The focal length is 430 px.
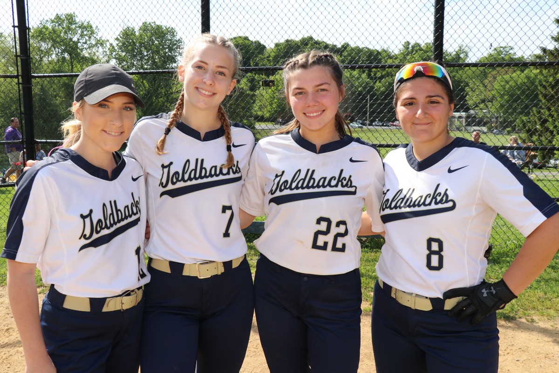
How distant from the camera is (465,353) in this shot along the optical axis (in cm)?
187

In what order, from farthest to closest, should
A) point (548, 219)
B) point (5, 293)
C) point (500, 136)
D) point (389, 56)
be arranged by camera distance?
point (500, 136) → point (389, 56) → point (5, 293) → point (548, 219)

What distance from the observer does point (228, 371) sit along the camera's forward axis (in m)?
2.20

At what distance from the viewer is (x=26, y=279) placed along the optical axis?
5.66ft

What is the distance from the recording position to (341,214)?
218 centimetres

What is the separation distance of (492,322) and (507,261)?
391 centimetres

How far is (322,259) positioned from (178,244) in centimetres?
73

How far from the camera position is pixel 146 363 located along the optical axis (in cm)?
200

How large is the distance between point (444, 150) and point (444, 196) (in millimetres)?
258

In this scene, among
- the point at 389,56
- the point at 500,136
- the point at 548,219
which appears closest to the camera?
the point at 548,219

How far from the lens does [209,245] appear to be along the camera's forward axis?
215cm

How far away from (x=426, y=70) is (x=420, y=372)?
1486mm

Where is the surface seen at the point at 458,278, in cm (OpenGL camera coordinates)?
(82, -42, -196)

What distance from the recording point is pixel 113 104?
196 centimetres

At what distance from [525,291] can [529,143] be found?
9007 mm

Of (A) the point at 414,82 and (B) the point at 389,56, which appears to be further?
(B) the point at 389,56

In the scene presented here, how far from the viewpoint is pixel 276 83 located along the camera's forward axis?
6.04 meters

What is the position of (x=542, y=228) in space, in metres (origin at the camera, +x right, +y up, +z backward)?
(1.15, -0.18, -1.87)

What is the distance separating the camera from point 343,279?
216cm

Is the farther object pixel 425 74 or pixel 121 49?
pixel 121 49

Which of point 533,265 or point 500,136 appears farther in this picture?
point 500,136

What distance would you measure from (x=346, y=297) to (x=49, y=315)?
1357mm

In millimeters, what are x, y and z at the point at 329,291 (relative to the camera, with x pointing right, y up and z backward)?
(247, -524, -2125)
